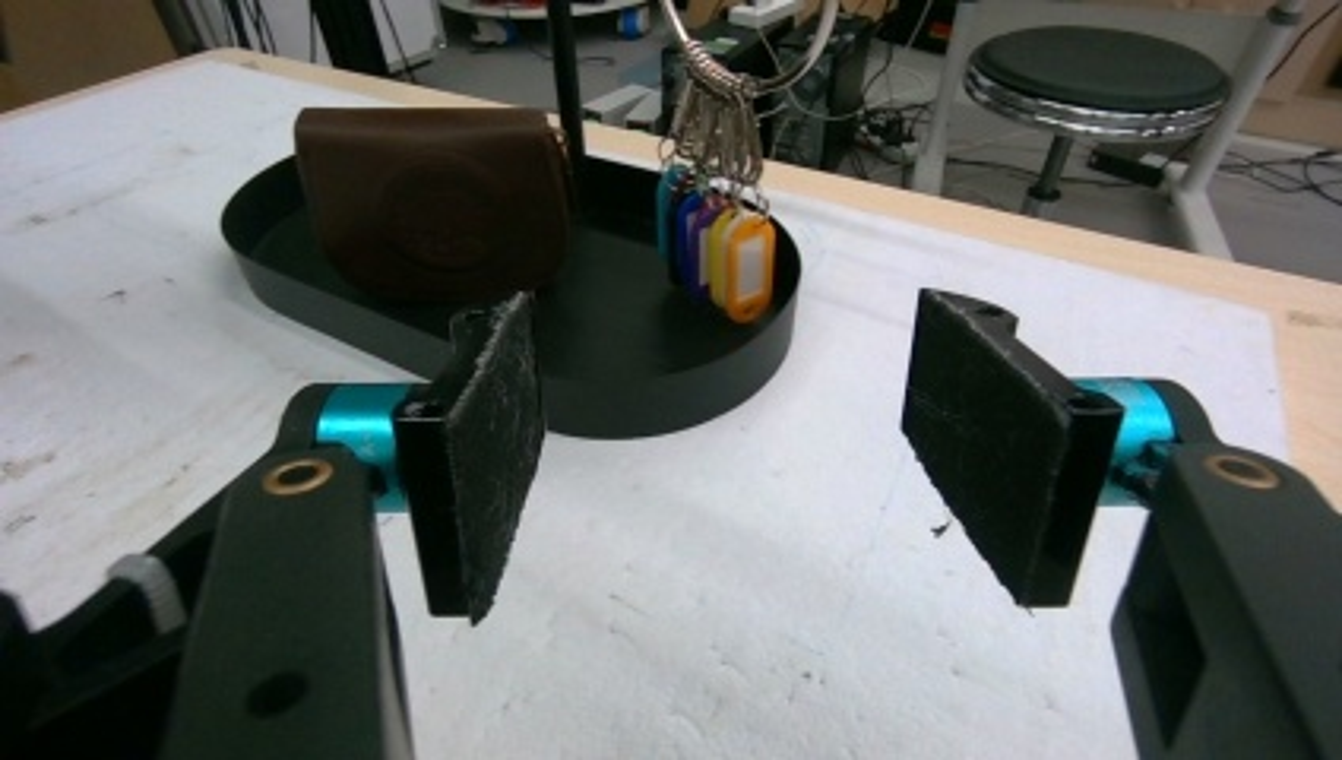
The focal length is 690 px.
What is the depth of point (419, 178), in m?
0.28
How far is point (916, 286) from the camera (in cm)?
32.8
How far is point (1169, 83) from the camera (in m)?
0.84
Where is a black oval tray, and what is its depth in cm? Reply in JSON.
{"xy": [618, 327], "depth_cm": 30.7}
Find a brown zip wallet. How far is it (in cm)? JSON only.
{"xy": [435, 182], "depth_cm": 27.7}
